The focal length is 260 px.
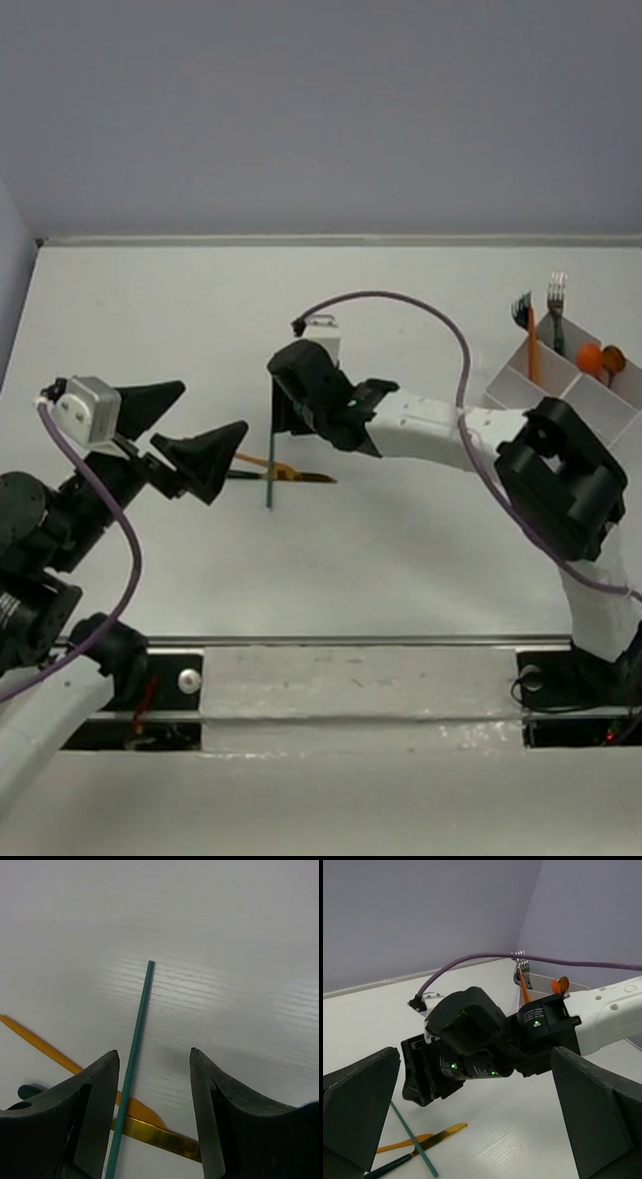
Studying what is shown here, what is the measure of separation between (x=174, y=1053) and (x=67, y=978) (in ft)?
0.362

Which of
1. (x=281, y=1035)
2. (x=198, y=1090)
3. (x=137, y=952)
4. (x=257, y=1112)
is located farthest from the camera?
(x=137, y=952)

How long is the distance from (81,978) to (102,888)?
0.247 feet

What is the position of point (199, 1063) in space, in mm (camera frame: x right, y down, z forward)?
(18, 19, 117)

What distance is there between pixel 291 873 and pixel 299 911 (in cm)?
2.7

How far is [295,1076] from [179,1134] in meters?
0.096

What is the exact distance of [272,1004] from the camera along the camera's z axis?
0.598 feet

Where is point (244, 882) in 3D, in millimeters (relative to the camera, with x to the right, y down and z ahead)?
(60, -97, 185)

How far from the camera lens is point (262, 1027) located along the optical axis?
0.605ft

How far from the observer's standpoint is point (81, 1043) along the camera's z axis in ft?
0.727

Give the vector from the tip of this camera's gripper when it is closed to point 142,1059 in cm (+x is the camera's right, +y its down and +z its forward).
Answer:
(-1.0, 1.2, 5.9)

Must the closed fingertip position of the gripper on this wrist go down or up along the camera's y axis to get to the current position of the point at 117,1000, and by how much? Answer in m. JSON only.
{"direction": "up", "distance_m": 0.036}

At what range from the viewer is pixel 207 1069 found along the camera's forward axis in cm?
10.8

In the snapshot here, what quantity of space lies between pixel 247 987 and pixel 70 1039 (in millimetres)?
149

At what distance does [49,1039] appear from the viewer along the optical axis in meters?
0.230

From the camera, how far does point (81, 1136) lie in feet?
0.264

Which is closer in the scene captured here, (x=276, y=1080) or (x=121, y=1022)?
(x=276, y=1080)

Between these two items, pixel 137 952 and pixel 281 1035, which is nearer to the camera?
pixel 281 1035

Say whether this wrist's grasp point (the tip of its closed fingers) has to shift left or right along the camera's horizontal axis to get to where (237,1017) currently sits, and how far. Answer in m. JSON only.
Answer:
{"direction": "right", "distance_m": 0.059}

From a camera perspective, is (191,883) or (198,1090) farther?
(191,883)

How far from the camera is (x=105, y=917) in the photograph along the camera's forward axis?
213 millimetres

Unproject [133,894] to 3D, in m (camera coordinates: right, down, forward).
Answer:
(-0.021, -0.099, 0.207)

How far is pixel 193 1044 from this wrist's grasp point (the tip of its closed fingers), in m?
0.056

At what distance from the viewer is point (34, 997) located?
0.764 feet

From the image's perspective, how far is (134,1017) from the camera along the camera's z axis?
20.9cm

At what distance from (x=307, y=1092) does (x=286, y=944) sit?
0.103 m

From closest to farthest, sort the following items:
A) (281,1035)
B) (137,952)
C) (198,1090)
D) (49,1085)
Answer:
(198,1090) → (281,1035) → (137,952) → (49,1085)
